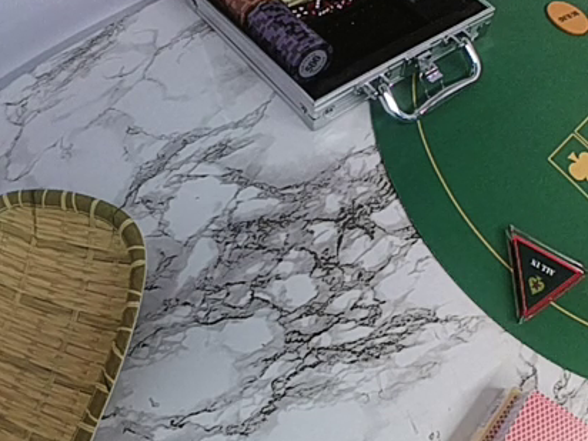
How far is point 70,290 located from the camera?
0.32m

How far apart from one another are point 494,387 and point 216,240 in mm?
213

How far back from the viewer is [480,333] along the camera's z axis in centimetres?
29.5

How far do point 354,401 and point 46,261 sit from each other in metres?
0.24

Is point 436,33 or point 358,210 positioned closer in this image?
point 358,210

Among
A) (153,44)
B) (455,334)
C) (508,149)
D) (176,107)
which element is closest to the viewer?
(455,334)

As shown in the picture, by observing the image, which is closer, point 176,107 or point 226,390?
point 226,390

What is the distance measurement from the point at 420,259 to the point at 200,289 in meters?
0.15

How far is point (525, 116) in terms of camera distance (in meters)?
0.37

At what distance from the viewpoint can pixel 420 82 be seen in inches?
14.89

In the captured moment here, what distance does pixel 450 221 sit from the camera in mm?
329

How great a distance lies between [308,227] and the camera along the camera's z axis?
0.34 m

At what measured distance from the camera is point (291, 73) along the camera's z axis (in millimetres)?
360

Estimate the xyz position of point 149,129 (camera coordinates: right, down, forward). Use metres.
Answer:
(-0.119, -0.076, 0.380)

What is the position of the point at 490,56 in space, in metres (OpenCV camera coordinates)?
(0.176, -0.151, 0.397)

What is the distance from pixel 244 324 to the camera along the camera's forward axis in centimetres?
30.8

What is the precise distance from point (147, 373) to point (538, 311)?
0.27 m
